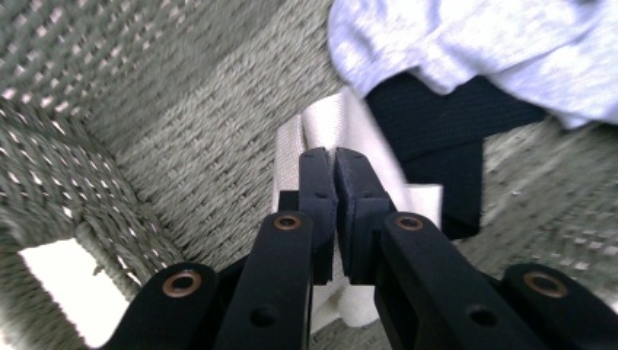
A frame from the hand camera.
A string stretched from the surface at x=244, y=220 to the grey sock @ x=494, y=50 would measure 0.173 meters.
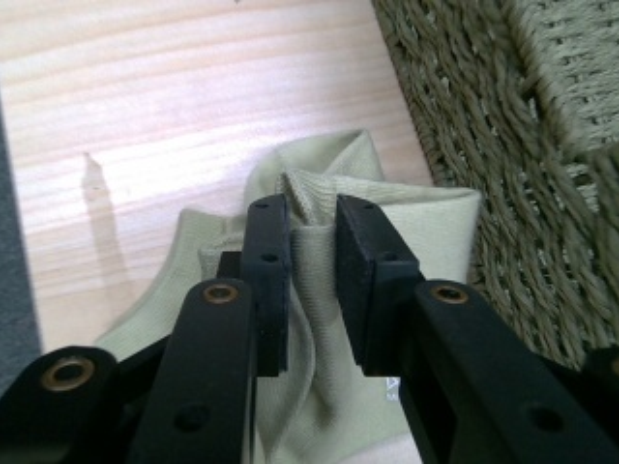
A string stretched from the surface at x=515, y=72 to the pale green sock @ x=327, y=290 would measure 0.087 meters.
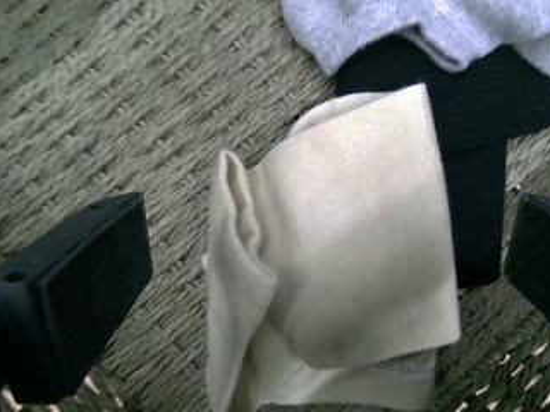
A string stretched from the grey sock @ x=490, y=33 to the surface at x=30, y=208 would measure 0.195 meters.
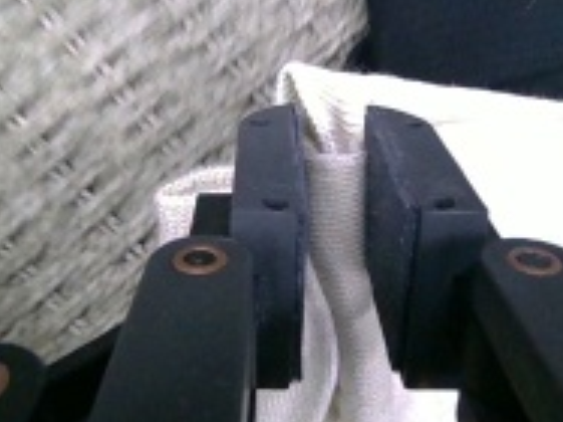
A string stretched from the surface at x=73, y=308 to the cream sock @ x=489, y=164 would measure 0.125 meters.
